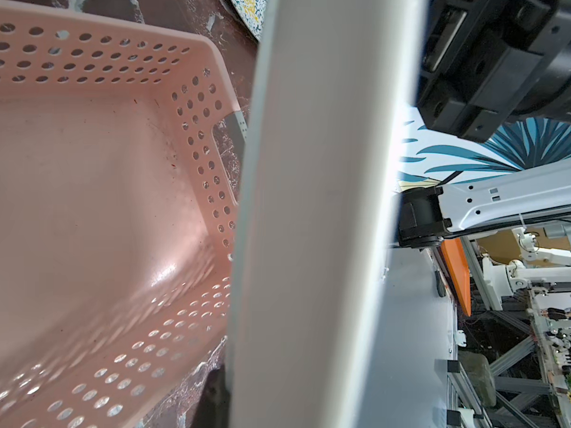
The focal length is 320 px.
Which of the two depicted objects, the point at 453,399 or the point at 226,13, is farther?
the point at 453,399

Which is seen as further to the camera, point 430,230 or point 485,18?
point 430,230

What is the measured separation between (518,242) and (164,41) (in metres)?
1.46

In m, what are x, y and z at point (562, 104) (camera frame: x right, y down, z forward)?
(0.148, -0.057, 0.199)

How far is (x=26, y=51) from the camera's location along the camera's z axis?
0.17m

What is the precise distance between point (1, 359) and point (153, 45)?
22.8 cm

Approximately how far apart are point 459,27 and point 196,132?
217mm

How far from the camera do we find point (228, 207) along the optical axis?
1.012 ft

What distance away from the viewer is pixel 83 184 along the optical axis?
0.23m

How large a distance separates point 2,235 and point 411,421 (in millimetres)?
696

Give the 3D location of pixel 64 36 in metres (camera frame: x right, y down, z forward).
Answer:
(-0.139, -0.105, 0.177)

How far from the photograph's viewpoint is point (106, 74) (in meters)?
0.23

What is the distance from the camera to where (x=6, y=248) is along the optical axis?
0.599 ft

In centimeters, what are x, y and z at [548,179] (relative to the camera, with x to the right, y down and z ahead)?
(33.1, -4.3, 46.9)

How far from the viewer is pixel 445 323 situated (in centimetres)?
95.9

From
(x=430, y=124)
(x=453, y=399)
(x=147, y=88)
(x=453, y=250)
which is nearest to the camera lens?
(x=430, y=124)

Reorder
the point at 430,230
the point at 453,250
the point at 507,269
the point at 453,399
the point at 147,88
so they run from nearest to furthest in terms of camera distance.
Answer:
the point at 147,88
the point at 430,230
the point at 453,399
the point at 453,250
the point at 507,269

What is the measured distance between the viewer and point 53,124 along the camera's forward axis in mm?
219

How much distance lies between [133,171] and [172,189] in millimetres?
43

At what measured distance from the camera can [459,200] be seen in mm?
521

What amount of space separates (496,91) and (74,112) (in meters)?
0.28

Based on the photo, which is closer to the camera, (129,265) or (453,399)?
(129,265)

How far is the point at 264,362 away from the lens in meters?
0.07
